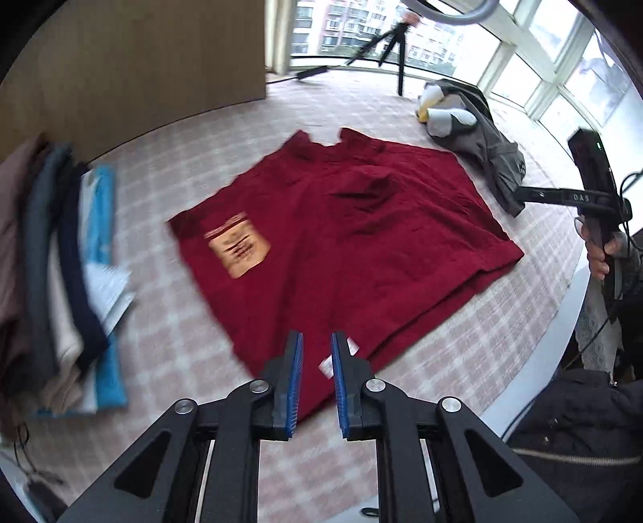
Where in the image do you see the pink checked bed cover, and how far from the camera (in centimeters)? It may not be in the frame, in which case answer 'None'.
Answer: (193, 329), 21.0cm
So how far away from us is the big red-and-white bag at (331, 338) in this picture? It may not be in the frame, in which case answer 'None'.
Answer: None
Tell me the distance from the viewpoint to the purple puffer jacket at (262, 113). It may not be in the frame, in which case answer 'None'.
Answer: None
